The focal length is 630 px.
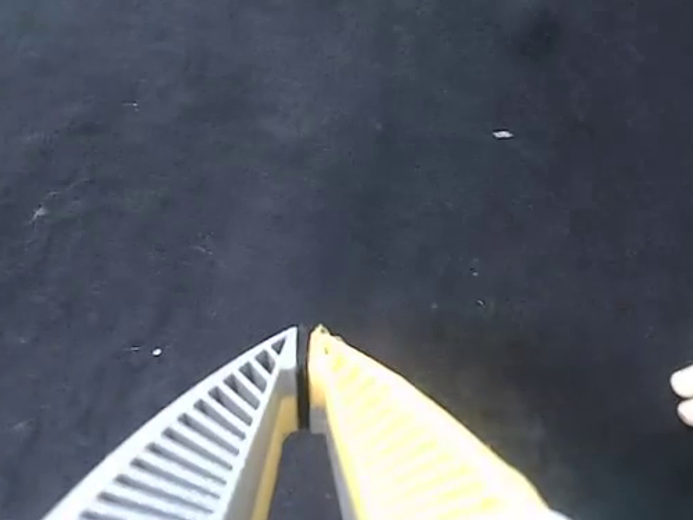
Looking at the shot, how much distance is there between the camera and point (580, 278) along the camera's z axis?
0.160 metres

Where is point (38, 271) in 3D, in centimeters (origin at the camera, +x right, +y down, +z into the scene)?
(-9.2, 0.3, 18.6)

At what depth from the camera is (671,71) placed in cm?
17.3

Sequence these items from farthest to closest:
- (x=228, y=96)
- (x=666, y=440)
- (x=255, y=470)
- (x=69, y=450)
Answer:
(x=228, y=96) > (x=69, y=450) > (x=666, y=440) > (x=255, y=470)

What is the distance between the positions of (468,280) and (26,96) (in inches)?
6.12

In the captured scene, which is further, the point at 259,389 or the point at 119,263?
the point at 119,263

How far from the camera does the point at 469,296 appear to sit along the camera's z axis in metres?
0.163

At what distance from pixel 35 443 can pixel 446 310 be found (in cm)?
11.6

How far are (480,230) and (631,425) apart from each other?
0.058 metres

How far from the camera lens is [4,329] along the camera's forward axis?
7.16 inches

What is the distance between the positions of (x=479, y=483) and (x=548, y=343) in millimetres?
76

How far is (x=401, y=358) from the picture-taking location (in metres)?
0.161

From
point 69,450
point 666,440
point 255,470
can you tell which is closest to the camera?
point 255,470

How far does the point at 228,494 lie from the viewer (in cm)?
8.7

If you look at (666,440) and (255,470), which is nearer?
(255,470)

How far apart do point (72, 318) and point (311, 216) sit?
0.245 ft

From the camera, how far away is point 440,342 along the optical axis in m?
0.161

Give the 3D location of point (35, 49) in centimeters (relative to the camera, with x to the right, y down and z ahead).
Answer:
(-10.6, -7.2, 21.2)

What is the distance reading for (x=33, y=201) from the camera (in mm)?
194

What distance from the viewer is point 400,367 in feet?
0.526

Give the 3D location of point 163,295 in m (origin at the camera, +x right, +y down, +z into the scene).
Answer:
(-0.052, 0.010, 0.177)

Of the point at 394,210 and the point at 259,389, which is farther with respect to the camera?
the point at 394,210

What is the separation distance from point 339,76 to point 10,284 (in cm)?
11.6
